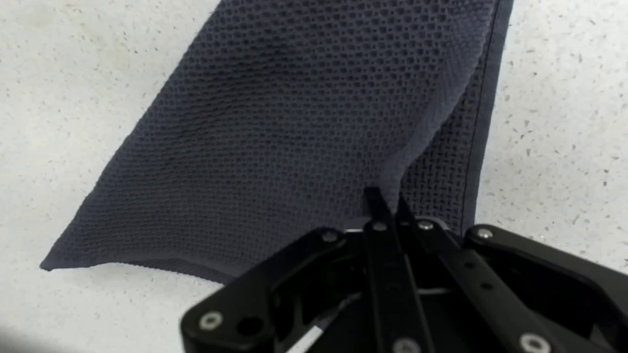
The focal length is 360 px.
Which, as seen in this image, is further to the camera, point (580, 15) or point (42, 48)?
point (42, 48)

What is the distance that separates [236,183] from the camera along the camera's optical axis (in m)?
0.240

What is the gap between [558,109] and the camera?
180 millimetres

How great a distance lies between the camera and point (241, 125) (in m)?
0.224

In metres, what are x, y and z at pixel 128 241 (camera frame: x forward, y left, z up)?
(0.279, 0.147, -0.054)

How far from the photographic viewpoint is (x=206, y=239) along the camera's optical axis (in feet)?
0.876

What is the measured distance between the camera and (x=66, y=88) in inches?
10.67

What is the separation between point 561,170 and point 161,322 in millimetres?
332

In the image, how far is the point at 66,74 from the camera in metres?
0.267

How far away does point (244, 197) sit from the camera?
244mm

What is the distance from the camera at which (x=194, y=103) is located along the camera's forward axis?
0.720 feet

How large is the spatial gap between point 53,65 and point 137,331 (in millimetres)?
244

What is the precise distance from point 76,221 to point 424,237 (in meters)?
0.273

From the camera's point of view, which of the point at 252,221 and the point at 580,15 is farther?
the point at 252,221

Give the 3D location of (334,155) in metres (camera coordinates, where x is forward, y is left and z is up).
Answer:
(0.215, -0.010, 0.010)

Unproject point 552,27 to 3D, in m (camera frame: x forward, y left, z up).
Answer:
(0.171, -0.112, 0.069)

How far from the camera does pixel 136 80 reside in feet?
0.820

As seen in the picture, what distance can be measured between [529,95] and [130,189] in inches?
10.15

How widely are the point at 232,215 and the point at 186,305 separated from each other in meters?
0.114

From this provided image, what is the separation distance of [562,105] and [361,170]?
0.107 metres

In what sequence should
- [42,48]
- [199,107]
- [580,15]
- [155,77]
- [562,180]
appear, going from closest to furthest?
[580,15] < [562,180] < [199,107] < [155,77] < [42,48]

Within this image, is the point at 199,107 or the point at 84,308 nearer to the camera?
the point at 199,107

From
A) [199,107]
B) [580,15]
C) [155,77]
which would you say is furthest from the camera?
[155,77]
